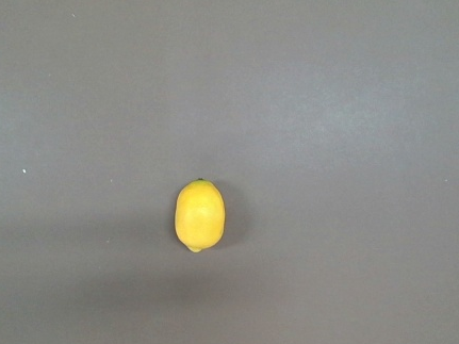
To grasp the lemon at (200,213), what opening width is needed?
A. 6 centimetres B. 12 centimetres

A. 6 centimetres

Guess the length of the lemon at (200,213).
A. 2 centimetres B. 9 centimetres C. 4 centimetres D. 1 centimetre

B. 9 centimetres

